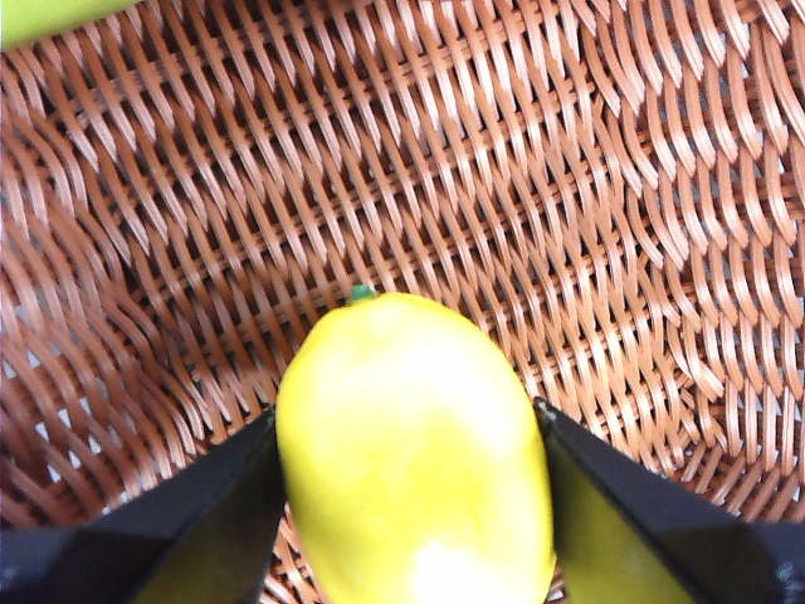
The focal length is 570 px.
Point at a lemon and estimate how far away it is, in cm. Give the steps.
Location: (411, 453)
Edges: (281, 460), (541, 443)
Apparent size = √((541 − 281)² + (460 − 443)²) = 261 px
Actual size ≈ 4.9 cm
Distance from the camera = focal length × actual size ÷ apparent size = 570 × 4.9 ÷ 261 = 10.7 cm
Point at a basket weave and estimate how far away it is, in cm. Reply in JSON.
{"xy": [574, 170], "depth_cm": 15.6}
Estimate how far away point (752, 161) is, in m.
0.135
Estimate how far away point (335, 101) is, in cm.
14.5
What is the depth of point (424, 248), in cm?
15.5
